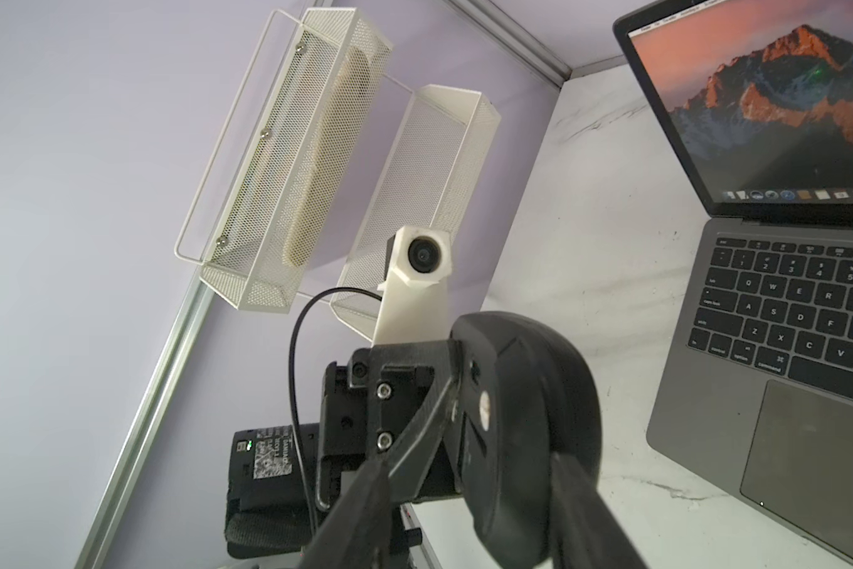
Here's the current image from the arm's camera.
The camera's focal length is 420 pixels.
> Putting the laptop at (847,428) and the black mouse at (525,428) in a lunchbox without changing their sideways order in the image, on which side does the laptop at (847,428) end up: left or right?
right
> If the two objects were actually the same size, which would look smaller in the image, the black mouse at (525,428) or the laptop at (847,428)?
the laptop
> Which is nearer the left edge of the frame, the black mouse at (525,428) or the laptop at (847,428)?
the black mouse
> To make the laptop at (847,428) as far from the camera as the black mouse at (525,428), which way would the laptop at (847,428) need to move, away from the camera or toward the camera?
toward the camera
